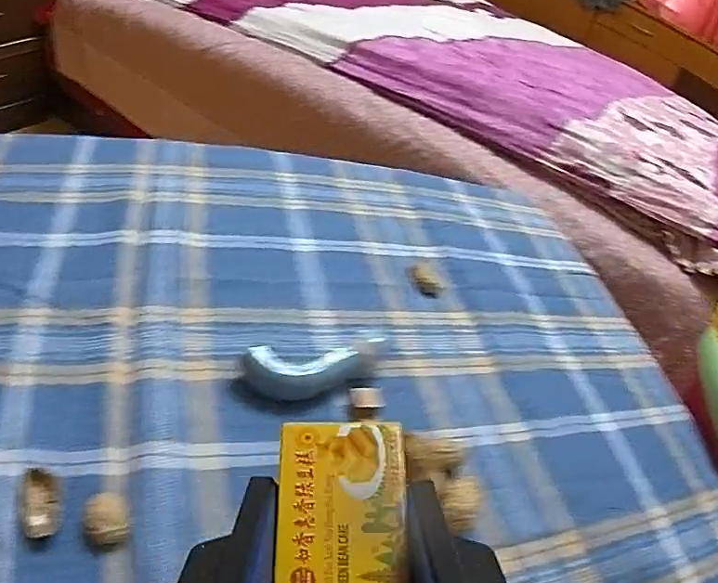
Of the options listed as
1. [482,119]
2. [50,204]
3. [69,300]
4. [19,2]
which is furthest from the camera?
[19,2]

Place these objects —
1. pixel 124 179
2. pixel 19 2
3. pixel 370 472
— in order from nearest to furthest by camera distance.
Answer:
pixel 370 472 → pixel 124 179 → pixel 19 2

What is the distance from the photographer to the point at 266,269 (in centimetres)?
32.7

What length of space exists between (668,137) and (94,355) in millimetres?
1319

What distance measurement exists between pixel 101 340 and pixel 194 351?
46mm

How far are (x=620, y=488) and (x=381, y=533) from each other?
21.6 centimetres

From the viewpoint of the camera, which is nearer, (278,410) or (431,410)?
(278,410)

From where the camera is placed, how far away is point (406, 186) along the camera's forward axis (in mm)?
460

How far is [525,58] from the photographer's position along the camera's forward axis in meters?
1.41

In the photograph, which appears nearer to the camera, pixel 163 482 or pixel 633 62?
pixel 163 482

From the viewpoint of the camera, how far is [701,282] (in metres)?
0.71

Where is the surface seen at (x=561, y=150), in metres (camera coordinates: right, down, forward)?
(0.314, -0.224, 0.834)

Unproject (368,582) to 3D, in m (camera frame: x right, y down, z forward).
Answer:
(0.002, 0.055, 0.098)

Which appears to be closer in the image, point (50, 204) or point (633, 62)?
point (50, 204)

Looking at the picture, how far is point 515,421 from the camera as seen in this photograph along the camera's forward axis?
0.28 meters

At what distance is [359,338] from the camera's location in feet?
0.99

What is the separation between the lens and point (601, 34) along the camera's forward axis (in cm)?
269.3

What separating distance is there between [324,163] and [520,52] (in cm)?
125.6

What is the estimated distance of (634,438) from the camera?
0.30 meters

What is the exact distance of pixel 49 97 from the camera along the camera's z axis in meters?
1.49

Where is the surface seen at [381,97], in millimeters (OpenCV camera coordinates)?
(39, -333, 940)

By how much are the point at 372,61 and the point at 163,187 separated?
2.410ft

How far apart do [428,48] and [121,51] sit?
724 millimetres
